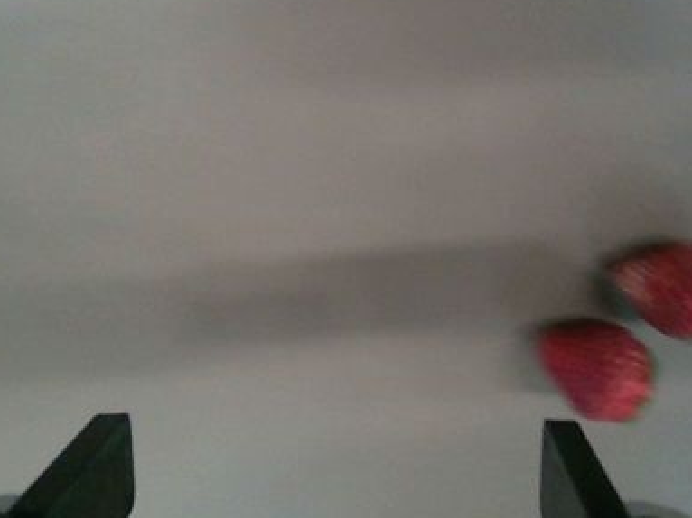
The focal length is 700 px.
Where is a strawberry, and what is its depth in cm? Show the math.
Pixel: (595, 360)
Endpoints: (546, 370), (651, 370)
Size in pixels = 651 - 546 = 105 px
Actual size ~ 3.3 cm
Depth = focal length * actual size / size in pixels = 700 * 3.3 / 105 = 22.0 cm
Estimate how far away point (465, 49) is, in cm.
20.6
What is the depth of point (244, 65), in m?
0.203
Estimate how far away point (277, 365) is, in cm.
24.1
